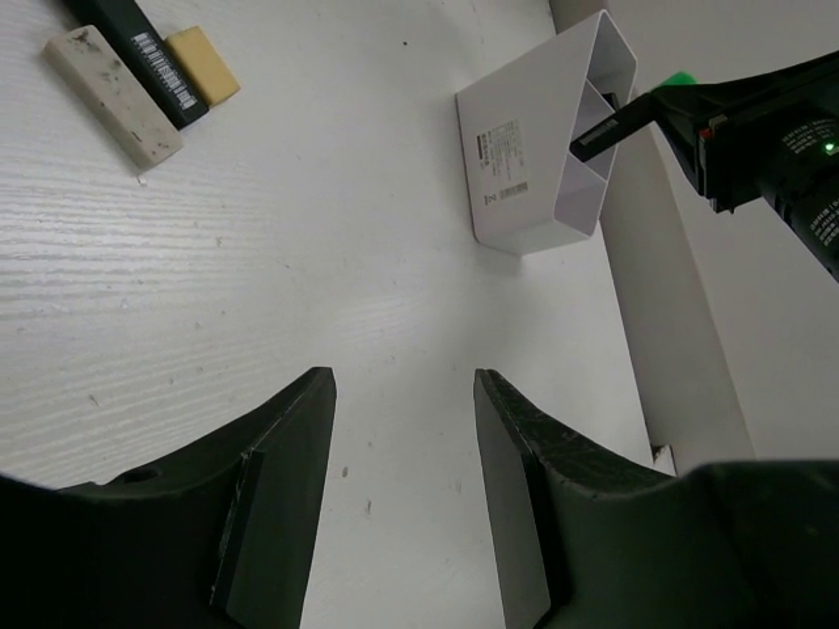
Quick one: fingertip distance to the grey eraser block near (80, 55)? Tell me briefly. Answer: My estimate: 7.1 inches.
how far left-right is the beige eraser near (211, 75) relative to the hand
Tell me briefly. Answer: Estimate: 3.7 inches to the left.
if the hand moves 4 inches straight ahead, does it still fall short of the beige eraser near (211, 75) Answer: Yes.
